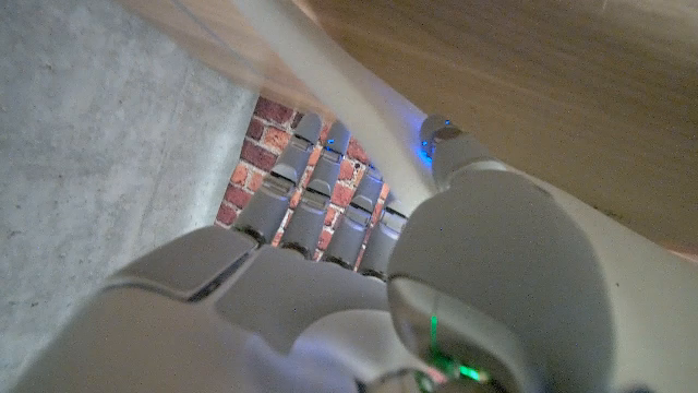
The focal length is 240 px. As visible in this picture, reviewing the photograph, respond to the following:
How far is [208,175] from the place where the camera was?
79.5 centimetres

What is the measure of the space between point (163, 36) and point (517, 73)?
0.67 metres

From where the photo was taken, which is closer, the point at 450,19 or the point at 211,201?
the point at 450,19

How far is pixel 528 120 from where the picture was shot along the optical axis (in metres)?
0.22

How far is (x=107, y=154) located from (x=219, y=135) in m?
0.31

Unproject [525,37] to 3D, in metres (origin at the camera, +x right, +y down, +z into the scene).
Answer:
(0.095, -0.086, 0.135)

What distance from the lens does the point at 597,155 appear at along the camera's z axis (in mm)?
221

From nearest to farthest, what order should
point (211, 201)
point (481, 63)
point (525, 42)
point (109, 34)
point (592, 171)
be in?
point (525, 42) < point (481, 63) < point (592, 171) < point (109, 34) < point (211, 201)

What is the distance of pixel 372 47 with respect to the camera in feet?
0.69

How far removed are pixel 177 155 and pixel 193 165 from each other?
67mm

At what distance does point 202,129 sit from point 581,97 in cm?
81.3

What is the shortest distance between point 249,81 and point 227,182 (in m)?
0.32

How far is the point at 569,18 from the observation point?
0.11m

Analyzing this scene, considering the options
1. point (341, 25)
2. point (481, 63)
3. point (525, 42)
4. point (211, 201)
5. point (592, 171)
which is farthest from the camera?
point (211, 201)

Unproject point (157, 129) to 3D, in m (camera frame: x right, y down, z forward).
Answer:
(-0.470, -0.168, 0.581)

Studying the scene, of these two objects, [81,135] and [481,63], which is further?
[81,135]

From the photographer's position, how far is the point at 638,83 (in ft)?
0.43

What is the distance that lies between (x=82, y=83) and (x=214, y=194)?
41.6 cm

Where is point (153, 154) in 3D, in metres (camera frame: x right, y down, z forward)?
(-0.489, -0.114, 0.592)

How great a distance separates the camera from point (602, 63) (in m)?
0.13

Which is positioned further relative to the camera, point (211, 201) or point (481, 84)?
point (211, 201)

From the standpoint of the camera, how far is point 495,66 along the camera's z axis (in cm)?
16.7

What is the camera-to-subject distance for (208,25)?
34.1 centimetres
